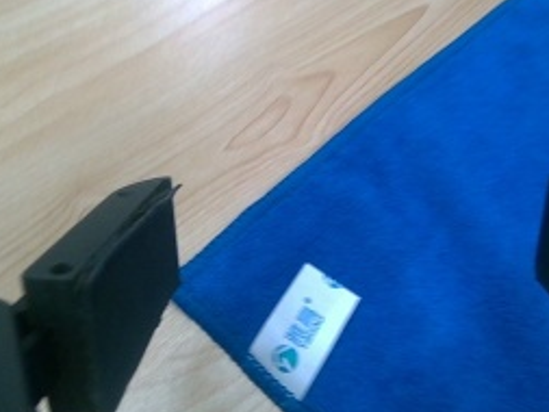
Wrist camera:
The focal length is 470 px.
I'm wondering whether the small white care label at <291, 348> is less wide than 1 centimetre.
Nope
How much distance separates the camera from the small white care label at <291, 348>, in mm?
147 millimetres
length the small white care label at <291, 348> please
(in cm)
3.5 centimetres
